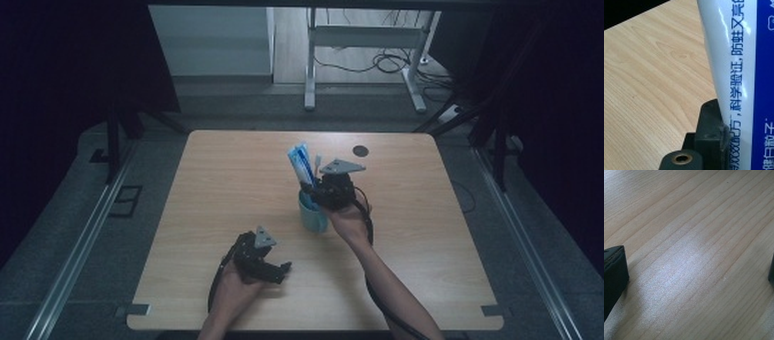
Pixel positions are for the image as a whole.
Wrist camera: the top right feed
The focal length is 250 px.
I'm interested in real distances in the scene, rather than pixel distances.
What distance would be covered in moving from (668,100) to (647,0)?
0.53 m

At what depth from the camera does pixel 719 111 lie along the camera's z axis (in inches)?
3.60

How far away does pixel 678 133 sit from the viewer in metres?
0.26

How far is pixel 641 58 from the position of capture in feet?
1.22

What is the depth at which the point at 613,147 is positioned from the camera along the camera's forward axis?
0.26 meters

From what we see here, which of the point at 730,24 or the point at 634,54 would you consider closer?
the point at 730,24

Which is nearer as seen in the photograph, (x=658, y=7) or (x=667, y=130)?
(x=667, y=130)

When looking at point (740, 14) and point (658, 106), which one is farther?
point (658, 106)

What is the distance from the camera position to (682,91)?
0.30 m

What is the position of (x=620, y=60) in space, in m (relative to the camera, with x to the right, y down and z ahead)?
(-0.094, -0.034, 0.375)

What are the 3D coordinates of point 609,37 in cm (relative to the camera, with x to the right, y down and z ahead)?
(-12.5, -7.5, 42.9)

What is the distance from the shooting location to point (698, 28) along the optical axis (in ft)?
1.34

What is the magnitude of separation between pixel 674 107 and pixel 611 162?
0.281ft

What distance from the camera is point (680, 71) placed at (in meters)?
0.33

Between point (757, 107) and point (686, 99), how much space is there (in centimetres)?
21.9

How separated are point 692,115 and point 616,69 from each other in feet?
0.47

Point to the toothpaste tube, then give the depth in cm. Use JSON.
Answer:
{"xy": [760, 82], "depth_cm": 7.4}

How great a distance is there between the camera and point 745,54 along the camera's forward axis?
0.07 metres
